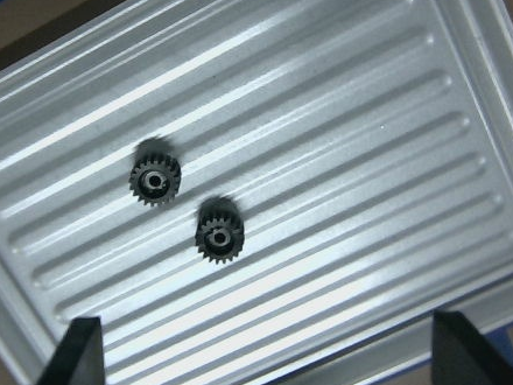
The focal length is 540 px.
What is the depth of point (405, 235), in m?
0.244
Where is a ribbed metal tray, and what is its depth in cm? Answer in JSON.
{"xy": [331, 70], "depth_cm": 22.7}
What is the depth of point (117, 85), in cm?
23.0
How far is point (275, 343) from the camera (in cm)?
25.8
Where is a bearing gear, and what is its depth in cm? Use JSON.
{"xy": [155, 175], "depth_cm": 23.2}
